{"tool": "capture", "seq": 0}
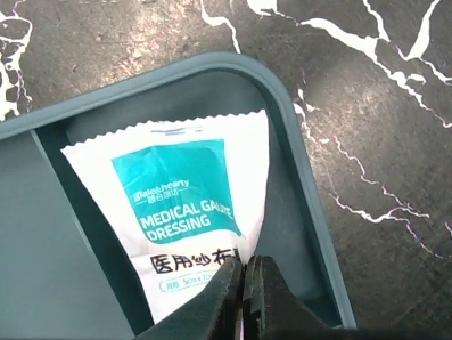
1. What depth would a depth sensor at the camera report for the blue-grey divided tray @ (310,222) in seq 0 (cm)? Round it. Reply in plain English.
Around 18 cm.
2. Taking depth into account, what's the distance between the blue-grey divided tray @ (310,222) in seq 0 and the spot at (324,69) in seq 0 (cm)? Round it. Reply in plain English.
6 cm or so.
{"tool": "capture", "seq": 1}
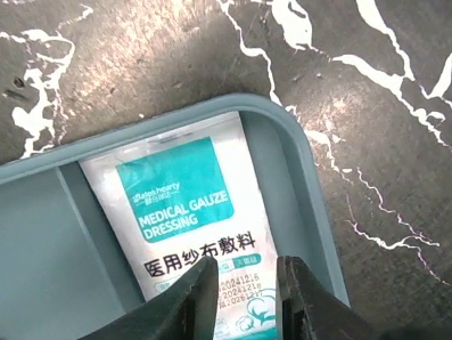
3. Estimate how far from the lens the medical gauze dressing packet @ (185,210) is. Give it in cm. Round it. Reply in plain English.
17 cm.
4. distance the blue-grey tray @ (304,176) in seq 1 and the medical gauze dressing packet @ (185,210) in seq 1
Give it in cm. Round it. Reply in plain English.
It comes to 5 cm.
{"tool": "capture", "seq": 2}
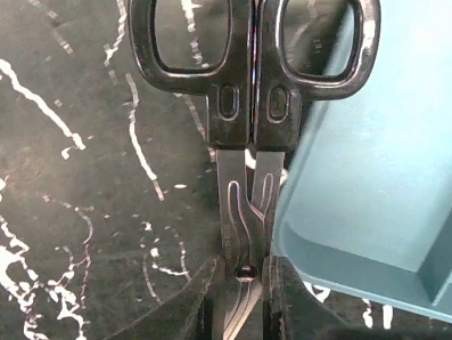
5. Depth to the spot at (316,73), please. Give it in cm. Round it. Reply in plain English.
Somewhere near 18 cm.
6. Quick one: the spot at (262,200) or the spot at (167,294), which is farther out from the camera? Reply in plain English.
It would be the spot at (167,294).
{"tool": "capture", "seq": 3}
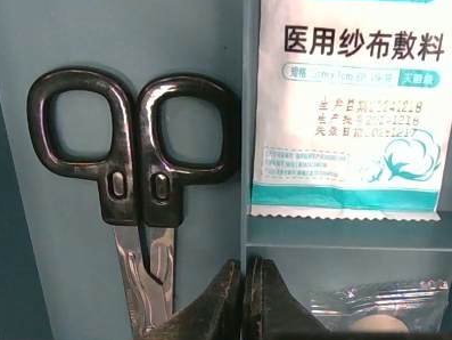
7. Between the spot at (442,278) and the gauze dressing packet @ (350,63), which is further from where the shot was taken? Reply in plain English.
The spot at (442,278) is more distant.
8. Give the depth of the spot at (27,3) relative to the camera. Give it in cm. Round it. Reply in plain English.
13 cm.
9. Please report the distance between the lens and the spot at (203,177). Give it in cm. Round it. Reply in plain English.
The camera is 14 cm from the spot at (203,177).
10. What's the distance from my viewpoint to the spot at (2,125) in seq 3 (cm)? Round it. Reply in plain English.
I'd say 14 cm.
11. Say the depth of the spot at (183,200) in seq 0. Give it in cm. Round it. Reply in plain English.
14 cm.
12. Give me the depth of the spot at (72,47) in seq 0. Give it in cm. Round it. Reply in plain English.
Looks like 16 cm.
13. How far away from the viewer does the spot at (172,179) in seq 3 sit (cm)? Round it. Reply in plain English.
I'd estimate 14 cm.
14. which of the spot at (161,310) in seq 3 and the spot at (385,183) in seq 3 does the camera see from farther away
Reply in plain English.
I'd go with the spot at (161,310) in seq 3.
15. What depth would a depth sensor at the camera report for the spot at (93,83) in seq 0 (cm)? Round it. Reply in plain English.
17 cm or so.
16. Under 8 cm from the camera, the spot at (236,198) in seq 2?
no
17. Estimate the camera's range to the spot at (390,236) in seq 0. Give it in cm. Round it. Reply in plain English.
Its depth is about 18 cm.
